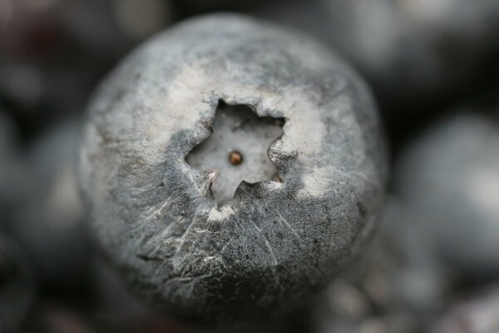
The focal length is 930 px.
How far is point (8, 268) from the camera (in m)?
0.058
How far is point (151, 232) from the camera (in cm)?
4.4
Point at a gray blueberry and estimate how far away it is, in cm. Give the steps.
Location: (264, 206)
Opposite edges: (115, 264), (352, 72)
Size in the image = sqrt((352 - 115)**2 + (264 - 72)**2) = 305 px
Real size ~ 1.5 cm
Depth = focal length * real size / size in the image = 930 * 1.5 / 305 = 4.6 cm
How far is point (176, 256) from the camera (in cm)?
4.4
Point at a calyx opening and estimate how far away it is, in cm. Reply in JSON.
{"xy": [237, 149], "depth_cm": 4.4}
